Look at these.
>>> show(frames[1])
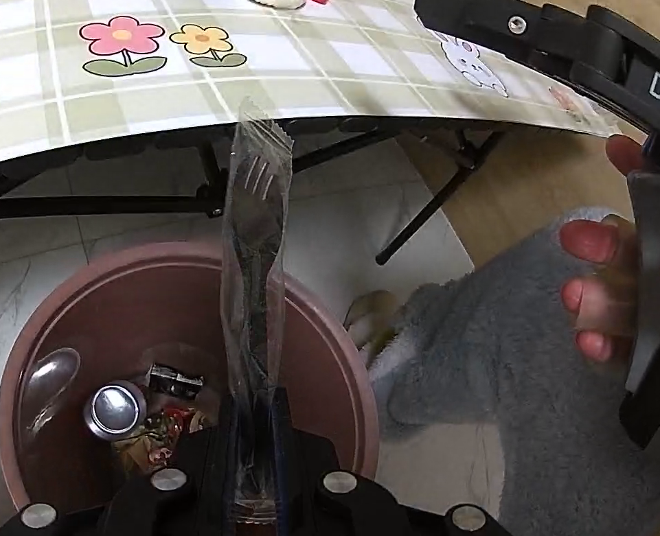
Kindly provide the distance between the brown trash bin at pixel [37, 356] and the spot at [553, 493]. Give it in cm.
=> 34.0 cm
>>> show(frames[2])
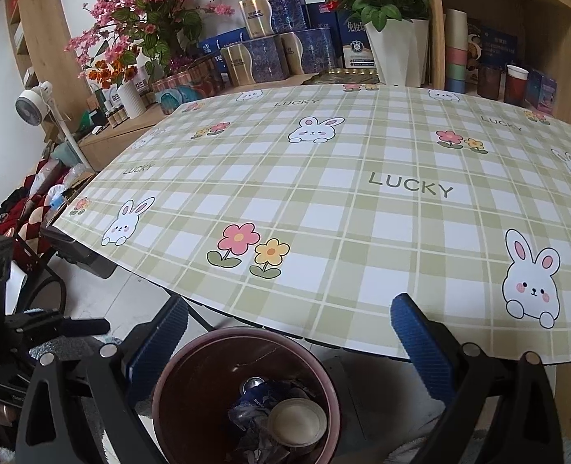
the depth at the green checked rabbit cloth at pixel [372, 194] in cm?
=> 24.2 cm
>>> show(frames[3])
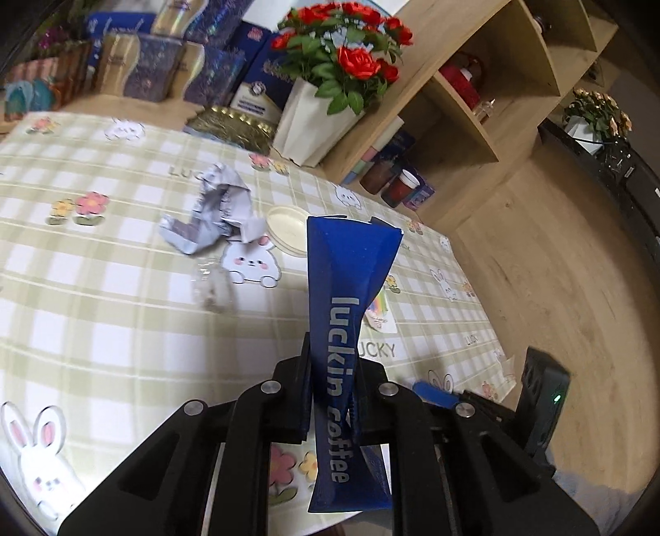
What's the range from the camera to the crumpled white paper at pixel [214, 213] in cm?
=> 22.4 cm
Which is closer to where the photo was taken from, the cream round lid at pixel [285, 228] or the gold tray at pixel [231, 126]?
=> the cream round lid
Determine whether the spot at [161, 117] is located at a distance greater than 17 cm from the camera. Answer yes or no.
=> yes
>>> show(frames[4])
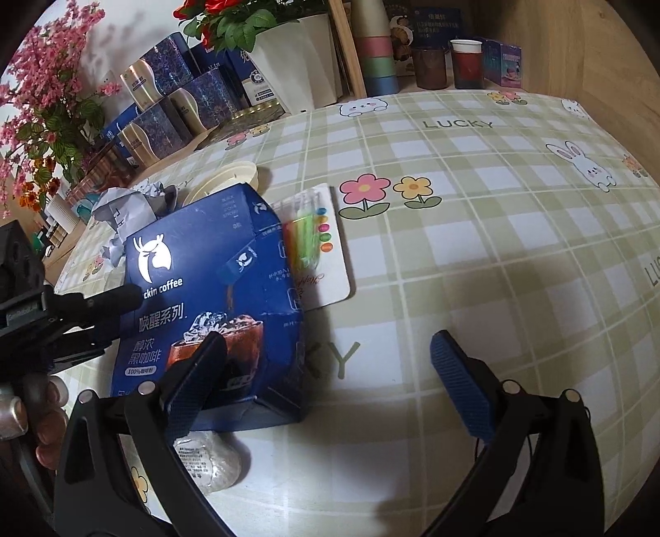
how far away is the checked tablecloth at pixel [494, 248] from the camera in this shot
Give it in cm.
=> 13.7 cm
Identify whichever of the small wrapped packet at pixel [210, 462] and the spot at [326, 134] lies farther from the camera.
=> the spot at [326, 134]
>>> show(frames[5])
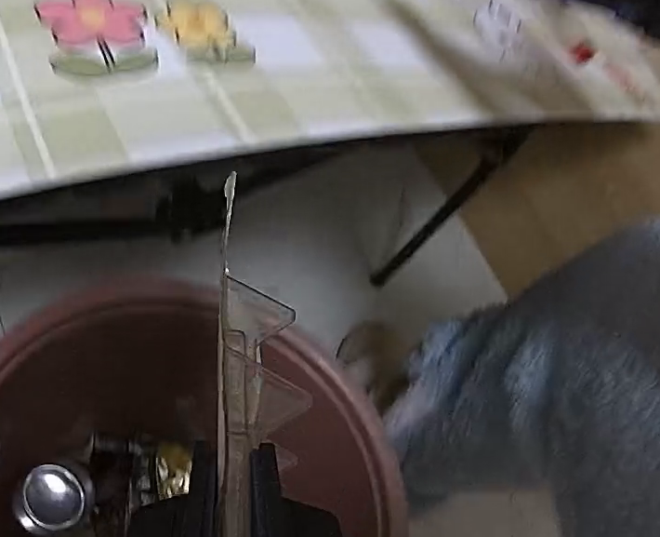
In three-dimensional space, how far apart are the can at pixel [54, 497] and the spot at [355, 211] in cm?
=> 66.2 cm
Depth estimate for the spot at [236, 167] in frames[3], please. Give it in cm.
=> 36.9 cm
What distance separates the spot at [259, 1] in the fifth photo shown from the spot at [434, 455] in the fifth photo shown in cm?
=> 40.9 cm
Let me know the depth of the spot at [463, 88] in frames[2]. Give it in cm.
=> 45.4 cm
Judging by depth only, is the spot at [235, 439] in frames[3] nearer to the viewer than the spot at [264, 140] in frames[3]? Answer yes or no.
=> yes
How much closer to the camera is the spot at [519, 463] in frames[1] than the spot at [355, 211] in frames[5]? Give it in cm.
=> 67.3 cm
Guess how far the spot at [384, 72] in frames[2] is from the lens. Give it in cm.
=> 51.7 cm
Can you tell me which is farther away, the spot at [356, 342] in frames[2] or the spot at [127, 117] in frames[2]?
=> the spot at [127, 117] in frames[2]
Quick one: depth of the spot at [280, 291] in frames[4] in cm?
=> 13.0 cm
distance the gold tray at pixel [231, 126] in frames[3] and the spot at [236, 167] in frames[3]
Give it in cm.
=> 24.9 cm
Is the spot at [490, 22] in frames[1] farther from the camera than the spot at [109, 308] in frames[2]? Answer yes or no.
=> no
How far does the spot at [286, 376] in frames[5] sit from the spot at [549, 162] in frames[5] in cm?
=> 70.8 cm
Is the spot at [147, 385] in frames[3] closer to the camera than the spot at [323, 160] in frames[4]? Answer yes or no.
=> yes
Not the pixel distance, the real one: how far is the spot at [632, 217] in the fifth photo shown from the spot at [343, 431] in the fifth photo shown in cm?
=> 67.5 cm
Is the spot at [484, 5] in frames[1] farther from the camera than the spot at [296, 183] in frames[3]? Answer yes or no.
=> no
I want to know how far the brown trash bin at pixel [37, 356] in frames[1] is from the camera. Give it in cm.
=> 22.1 cm
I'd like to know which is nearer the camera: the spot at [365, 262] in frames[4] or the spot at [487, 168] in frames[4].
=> the spot at [365, 262] in frames[4]
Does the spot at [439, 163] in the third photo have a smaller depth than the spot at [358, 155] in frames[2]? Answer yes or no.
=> no
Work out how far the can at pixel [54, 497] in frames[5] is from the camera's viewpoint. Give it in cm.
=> 35.7 cm
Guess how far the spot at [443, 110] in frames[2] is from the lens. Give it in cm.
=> 35.2 cm
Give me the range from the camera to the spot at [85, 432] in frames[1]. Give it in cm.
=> 33.5 cm
